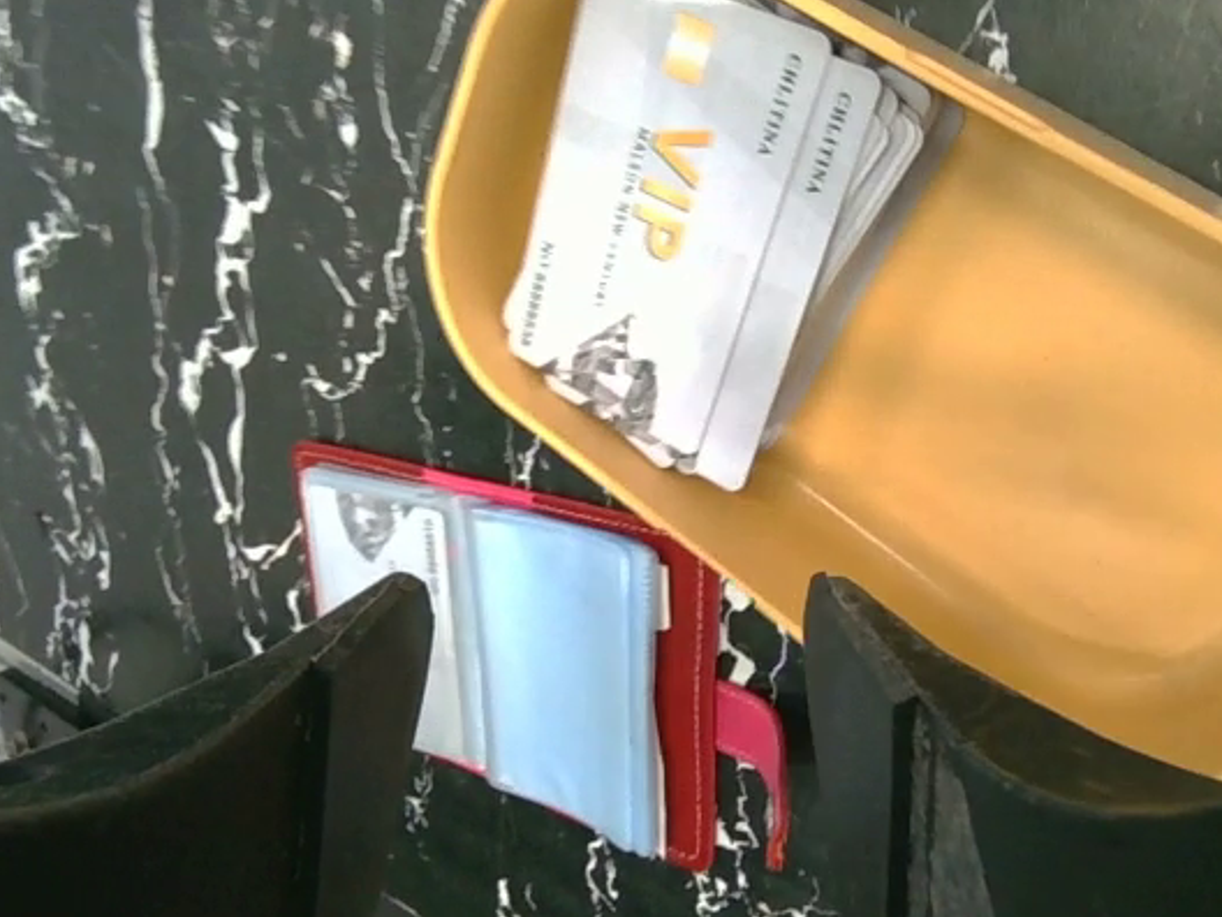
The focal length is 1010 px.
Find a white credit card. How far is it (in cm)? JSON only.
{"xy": [848, 98], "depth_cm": 17.2}
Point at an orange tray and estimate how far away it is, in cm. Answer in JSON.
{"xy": [1114, 457], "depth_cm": 19.6}
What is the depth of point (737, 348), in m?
0.20
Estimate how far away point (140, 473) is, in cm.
39.8
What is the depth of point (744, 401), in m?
0.20
